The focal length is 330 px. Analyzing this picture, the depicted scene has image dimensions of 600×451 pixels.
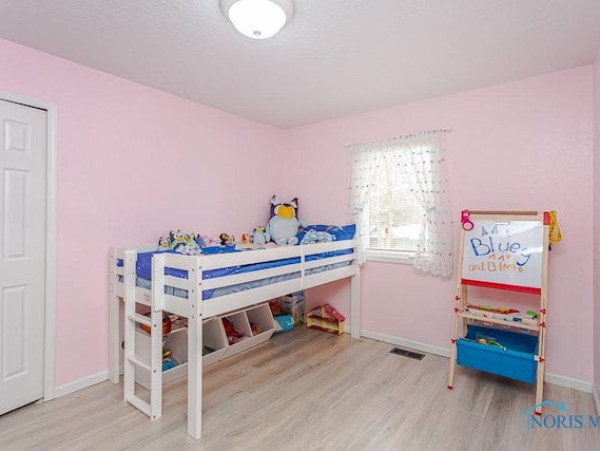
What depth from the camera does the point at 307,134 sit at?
3971 millimetres

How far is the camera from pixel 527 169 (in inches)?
103

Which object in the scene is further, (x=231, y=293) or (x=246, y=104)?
(x=246, y=104)

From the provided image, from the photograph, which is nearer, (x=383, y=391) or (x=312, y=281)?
(x=383, y=391)

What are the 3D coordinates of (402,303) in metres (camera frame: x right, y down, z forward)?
(1.02, 0.78, 3.28)

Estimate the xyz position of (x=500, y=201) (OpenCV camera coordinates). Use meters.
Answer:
(1.67, -0.20, 2.75)

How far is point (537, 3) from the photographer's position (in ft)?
5.64

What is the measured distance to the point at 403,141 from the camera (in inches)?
127

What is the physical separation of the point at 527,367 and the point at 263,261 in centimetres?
196

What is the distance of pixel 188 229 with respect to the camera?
3117 millimetres

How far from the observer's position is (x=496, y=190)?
277 cm

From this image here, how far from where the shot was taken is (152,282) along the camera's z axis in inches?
82.9

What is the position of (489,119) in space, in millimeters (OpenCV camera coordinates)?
(1598, -887, 2777)

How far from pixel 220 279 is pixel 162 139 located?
154 cm

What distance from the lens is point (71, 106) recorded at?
7.73 ft

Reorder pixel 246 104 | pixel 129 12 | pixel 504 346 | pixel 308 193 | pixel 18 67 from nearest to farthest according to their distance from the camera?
pixel 129 12
pixel 18 67
pixel 504 346
pixel 246 104
pixel 308 193

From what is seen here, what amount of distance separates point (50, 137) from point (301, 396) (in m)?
2.50

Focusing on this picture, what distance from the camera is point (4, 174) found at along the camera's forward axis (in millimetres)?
2076

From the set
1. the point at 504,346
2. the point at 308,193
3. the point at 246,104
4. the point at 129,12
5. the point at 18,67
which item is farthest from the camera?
the point at 308,193

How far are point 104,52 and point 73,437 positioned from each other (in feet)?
7.87

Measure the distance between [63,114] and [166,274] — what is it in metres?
1.37

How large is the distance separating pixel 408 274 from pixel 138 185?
2582mm

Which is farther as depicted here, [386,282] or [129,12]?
[386,282]
